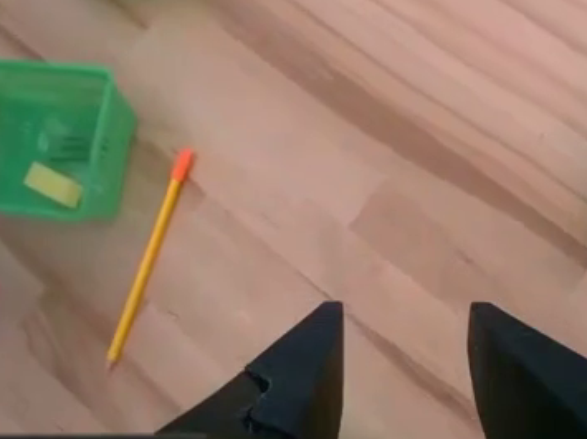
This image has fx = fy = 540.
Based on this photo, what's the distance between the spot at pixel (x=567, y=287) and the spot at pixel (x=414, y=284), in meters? Roughly 0.106 meters.
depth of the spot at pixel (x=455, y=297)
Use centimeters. Roughly 36.6 centimeters.
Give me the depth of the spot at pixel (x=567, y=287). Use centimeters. Roughly 34.7 centimeters.
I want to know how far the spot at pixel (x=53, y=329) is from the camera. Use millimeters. Roughly 445 millimeters.
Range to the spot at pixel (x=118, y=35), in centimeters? Roughly 47.8 centimeters.
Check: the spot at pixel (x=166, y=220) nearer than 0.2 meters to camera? No.
